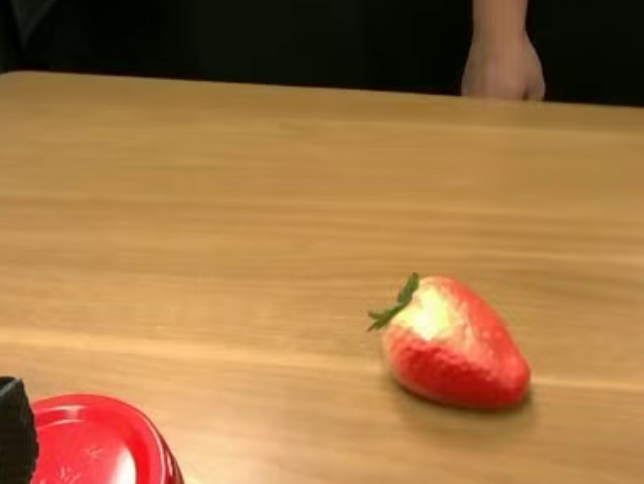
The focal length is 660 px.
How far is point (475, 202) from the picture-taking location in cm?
48.4

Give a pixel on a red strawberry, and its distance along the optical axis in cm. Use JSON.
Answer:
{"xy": [452, 346], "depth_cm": 31.6}

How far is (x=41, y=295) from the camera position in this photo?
400mm

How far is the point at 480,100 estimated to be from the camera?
0.62 meters

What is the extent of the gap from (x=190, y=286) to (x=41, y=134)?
24.7 cm

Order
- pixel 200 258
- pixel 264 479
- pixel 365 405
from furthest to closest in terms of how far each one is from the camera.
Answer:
pixel 200 258
pixel 365 405
pixel 264 479

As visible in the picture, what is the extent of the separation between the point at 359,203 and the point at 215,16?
0.30 m

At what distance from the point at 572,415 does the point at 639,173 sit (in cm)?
26.8

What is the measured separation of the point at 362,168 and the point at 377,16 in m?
0.21

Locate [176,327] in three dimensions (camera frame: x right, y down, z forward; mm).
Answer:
(-82, 48, 381)

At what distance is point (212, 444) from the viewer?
0.32 metres

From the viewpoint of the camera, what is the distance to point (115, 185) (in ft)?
1.63

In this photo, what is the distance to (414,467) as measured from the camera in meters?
0.31

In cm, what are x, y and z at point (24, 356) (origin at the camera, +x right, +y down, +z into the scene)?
(-15.9, 6.1, 36.2)

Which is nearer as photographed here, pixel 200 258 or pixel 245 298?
pixel 245 298

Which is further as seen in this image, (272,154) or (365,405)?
(272,154)

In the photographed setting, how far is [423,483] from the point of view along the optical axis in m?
0.30

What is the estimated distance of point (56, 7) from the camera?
2.234ft
